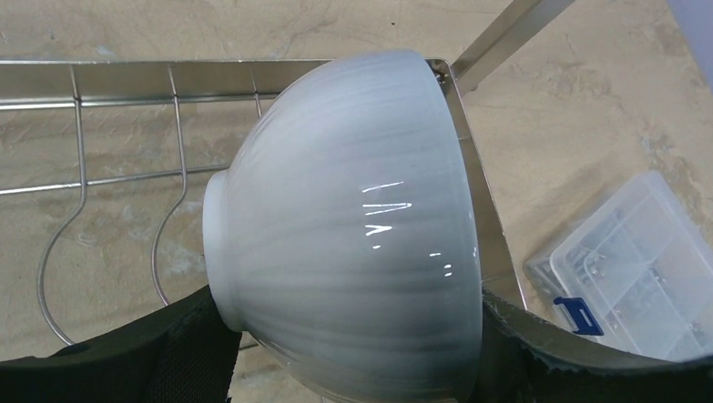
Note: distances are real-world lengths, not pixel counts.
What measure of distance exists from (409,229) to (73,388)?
0.06m

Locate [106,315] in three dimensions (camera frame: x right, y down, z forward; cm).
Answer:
(-12.3, 5.6, 19.5)

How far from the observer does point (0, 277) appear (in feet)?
0.61

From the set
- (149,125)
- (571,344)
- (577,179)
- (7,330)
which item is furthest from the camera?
(577,179)

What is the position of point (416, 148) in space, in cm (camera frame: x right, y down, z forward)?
(1.3, -1.1, 8.2)

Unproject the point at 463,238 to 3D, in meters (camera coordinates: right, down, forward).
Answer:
(0.022, 0.008, 0.078)

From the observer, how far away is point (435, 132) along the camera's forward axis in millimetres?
83

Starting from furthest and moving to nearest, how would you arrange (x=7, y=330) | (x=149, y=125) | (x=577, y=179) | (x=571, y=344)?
(x=577, y=179), (x=149, y=125), (x=7, y=330), (x=571, y=344)

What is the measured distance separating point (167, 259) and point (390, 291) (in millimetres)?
169

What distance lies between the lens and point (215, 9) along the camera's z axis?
0.850 ft

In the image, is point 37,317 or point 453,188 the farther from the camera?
point 37,317

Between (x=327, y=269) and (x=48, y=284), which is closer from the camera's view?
(x=327, y=269)

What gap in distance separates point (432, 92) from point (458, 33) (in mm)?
272

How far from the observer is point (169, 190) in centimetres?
22.0

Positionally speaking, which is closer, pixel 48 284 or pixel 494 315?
pixel 494 315

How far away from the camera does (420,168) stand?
0.08m

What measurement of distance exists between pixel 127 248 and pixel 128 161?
48mm

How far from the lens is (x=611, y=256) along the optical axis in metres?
0.26

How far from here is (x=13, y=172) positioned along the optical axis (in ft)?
0.65

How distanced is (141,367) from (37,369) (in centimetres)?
2.4

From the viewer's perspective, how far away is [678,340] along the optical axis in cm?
25.9

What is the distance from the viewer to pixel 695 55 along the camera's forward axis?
1.457 ft

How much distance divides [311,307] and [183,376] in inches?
1.51
